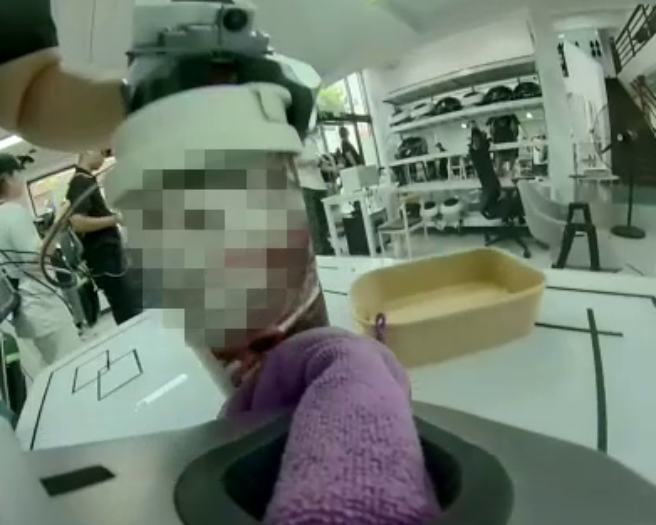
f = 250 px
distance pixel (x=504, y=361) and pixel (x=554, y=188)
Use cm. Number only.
318.3
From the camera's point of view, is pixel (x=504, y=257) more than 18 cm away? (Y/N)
Y
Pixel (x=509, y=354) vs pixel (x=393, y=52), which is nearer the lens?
pixel (x=509, y=354)
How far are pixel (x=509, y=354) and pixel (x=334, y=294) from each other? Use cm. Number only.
24.6
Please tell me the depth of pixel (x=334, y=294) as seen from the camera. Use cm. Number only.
37.3
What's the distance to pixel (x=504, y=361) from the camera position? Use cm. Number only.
16.8
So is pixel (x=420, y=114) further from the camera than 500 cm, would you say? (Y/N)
N
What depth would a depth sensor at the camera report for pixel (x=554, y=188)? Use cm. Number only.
213.2
